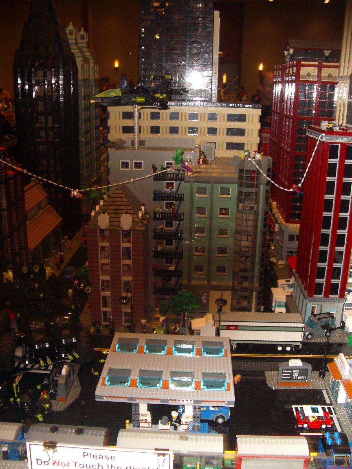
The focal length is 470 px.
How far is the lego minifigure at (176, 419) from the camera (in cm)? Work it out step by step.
Endpoints: (176, 411), (176, 430)
Real size ≈ 4.3 cm
Size in the image = 430 - 411 = 19 px
Depth = focal length * real size / size in the image = 470 * 4.3 / 19 = 106.4 cm
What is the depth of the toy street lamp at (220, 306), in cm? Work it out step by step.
Endpoints: (219, 297), (219, 336)
Real size ≈ 11.2 cm
Size in the image = 336 - 297 = 39 px
Depth = focal length * real size / size in the image = 470 * 11.2 / 39 = 135.0 cm
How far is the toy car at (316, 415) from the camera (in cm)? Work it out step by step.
Endpoints: (295, 417), (332, 417)
Real size ≈ 8.3 cm
Size in the image = 332 - 295 = 37 px
Depth = focal length * real size / size in the image = 470 * 8.3 / 37 = 105.4 cm
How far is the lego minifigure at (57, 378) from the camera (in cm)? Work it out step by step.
Endpoints: (58, 372), (55, 387)
Real size ≈ 3.9 cm
Size in the image = sqrt((58 - 55)^2 + (387 - 372)^2) = 15 px
Depth = focal length * real size / size in the image = 470 * 3.9 / 15 = 122.2 cm
